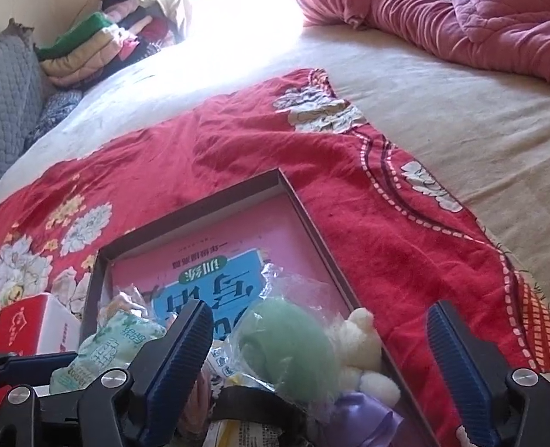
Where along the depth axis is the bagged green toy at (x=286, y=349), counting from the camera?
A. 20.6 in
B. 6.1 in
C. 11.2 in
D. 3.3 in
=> B
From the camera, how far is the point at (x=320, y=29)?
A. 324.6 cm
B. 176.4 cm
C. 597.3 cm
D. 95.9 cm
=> D
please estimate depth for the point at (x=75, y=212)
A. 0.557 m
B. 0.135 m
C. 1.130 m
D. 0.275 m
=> A
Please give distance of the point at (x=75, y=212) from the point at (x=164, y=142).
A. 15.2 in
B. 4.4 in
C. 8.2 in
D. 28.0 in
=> C
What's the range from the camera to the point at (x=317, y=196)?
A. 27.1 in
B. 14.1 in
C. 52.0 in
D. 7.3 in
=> B
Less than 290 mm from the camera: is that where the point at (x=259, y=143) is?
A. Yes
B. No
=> B
